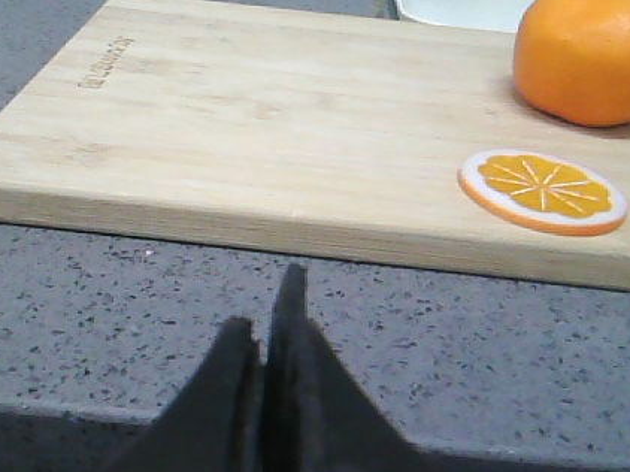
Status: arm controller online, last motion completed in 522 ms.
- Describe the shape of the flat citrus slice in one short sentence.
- It is a thin, round disc.
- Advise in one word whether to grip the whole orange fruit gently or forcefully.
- Gently
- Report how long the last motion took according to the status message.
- 522 ms
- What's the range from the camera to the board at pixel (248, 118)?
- 12.0 inches
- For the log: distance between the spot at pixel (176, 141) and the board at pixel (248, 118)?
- 1.5 inches
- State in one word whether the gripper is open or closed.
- Closed
